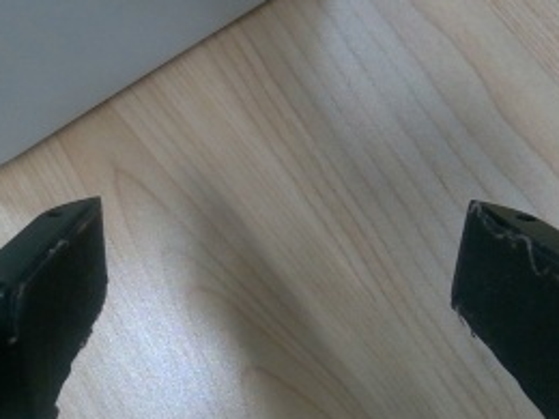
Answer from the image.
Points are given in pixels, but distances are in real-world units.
The distance separating pixel (61, 71) and pixel (437, 142) is roughly 114 mm.
The camera sees pixel (497, 407) at a depth of 143 mm.
The scene depth at pixel (269, 381) is 143 mm.
When pixel (61, 71) and pixel (205, 381) are compared by distance to the camera, the closer is pixel (61, 71).
In the comparison between pixel (222, 151) and pixel (542, 282), the closer to the camera is pixel (542, 282).
From the lens, pixel (437, 142) is about 153 mm away.
The vector from pixel (497, 407) to pixel (269, 381) has a length of 67 mm.
The real-world distance between pixel (542, 282) and pixel (222, 151) is approximately 100 mm.
